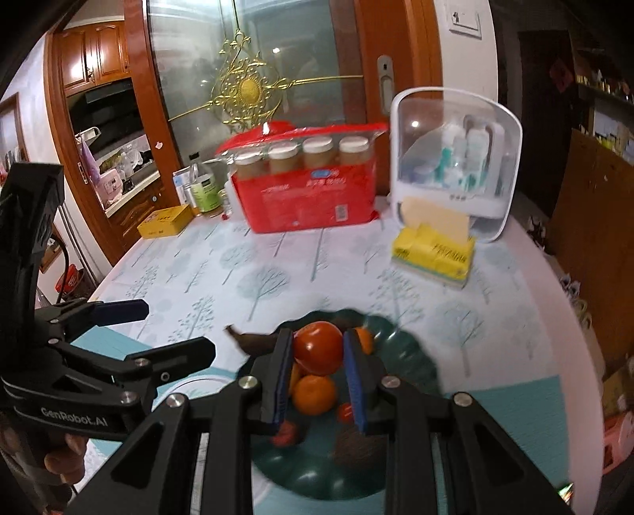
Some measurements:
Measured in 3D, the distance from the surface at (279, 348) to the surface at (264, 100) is 64.7 cm.
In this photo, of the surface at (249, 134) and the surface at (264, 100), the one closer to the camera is the surface at (249, 134).
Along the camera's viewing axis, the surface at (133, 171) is 123.6 cm out.
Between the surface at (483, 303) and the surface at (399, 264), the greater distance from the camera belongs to the surface at (399, 264).
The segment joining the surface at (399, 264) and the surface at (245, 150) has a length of 35.7 cm.
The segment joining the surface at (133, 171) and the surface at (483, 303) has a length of 198.0 cm.
